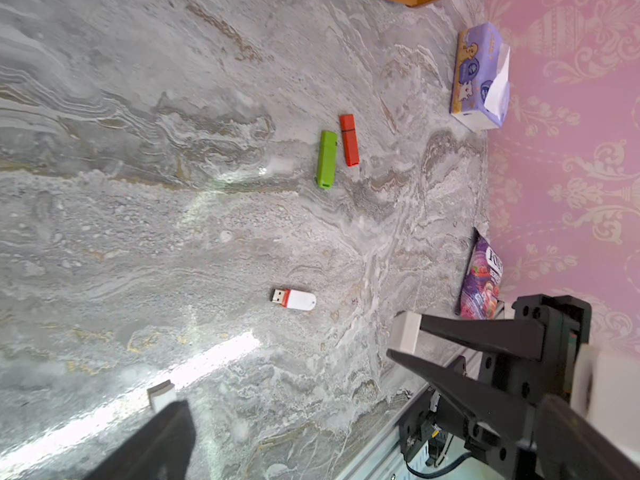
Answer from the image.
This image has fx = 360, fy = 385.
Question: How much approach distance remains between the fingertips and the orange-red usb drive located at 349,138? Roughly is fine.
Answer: 34 cm.

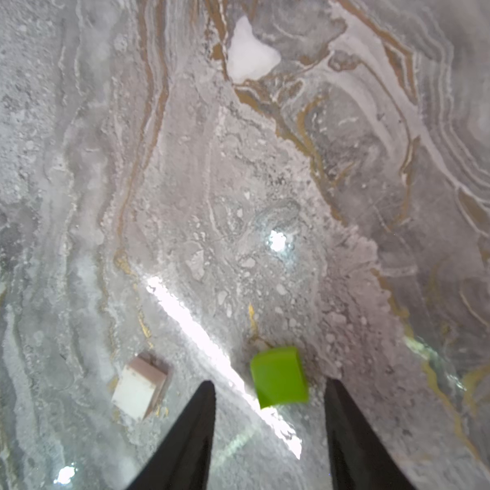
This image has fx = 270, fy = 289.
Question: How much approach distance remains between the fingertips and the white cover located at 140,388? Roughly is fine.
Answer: 1 cm.

